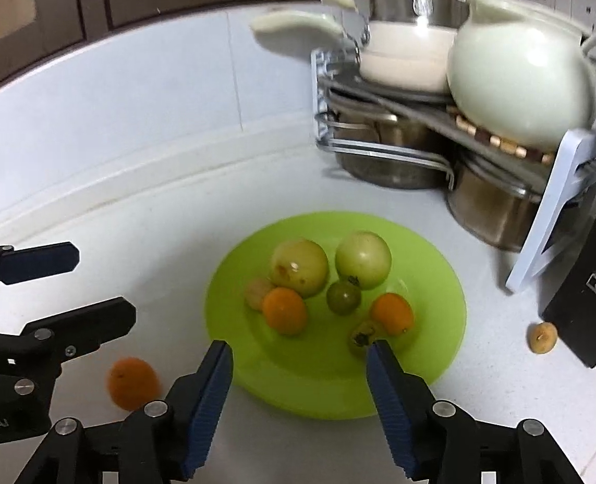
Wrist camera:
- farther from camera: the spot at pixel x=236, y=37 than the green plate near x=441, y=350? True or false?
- true
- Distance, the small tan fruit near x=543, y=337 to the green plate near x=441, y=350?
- about 0.100 m
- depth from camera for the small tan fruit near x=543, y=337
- about 0.204 m
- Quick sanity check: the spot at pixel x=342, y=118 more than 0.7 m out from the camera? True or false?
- false
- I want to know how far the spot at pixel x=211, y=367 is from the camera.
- about 0.093 m
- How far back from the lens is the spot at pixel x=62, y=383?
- about 0.214 m
